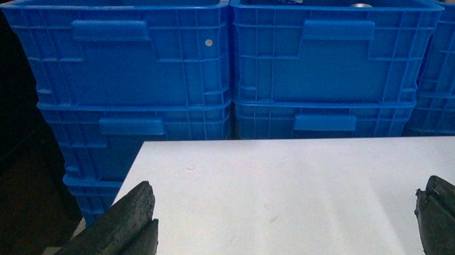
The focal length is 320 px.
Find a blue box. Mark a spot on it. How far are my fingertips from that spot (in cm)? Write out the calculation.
Where the fingertips would meet: pixel (286, 193), depth ≈ 10.0 cm
Blue box: pixel (125, 40), depth ≈ 45.7 cm
Ahead = object depth - fingertip depth = 45.7 - 10.0 = 35.7 cm
Right of the fingertips ≈ -19.9 cm
Down from the fingertips ≈ -13.8 cm
Total distance = sqrt(ahead^2 + right^2 + down^2) = sqrt(35.7^2 + (-19.9)^2 + (-13.8)^2) = 43.1 cm
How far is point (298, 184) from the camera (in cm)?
44.5
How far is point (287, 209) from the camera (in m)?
0.41
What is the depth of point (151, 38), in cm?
45.4
